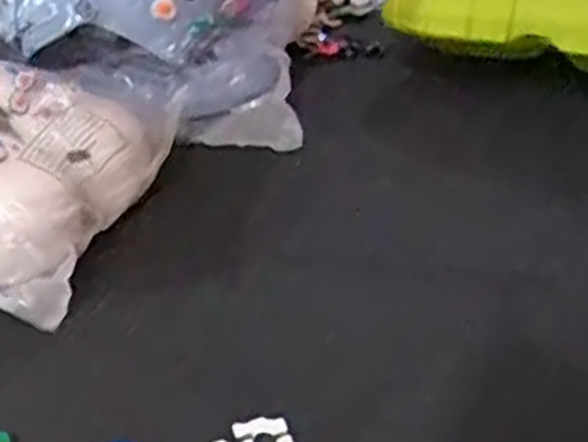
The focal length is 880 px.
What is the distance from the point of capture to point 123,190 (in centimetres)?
67.2

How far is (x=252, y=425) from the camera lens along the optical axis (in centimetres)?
48.1

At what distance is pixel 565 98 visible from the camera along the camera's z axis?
856mm

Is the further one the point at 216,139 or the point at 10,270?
the point at 216,139

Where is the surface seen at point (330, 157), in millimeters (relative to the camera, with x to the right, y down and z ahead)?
(44, -77, 1071)

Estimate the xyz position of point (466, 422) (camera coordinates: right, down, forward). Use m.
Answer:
(0.240, 0.282, 1.277)

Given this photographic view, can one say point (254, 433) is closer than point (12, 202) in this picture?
Yes

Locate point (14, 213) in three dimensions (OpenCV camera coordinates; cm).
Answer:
(-18.4, -0.4, 56.5)

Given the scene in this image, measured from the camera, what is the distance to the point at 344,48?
95.1cm

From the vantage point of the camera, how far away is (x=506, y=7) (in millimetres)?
760

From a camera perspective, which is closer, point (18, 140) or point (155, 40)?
point (18, 140)

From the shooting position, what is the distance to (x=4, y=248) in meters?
0.557

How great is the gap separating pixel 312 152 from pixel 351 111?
0.263 feet

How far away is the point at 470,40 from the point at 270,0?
0.179 metres

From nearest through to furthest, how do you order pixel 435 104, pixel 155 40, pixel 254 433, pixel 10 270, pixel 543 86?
1. pixel 254 433
2. pixel 10 270
3. pixel 155 40
4. pixel 543 86
5. pixel 435 104

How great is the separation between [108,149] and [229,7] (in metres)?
0.184

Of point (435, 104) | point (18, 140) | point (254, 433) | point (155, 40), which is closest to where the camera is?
point (254, 433)

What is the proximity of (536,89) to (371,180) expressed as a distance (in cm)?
26.3

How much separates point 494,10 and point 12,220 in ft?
1.476

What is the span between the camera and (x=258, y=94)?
77.5cm

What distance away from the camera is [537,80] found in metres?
0.847

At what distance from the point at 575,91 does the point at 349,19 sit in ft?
1.084

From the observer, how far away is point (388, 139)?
1042 mm
